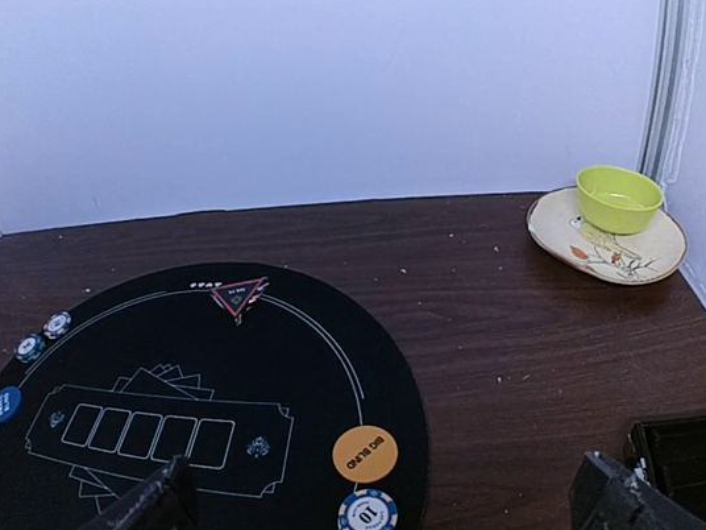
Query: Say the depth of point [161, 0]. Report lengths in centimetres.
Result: 47.5 centimetres
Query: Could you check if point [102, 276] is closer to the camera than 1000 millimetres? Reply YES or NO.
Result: YES
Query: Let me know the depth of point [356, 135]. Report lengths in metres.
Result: 0.574 metres
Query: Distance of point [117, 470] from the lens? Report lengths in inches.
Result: 12.4 inches
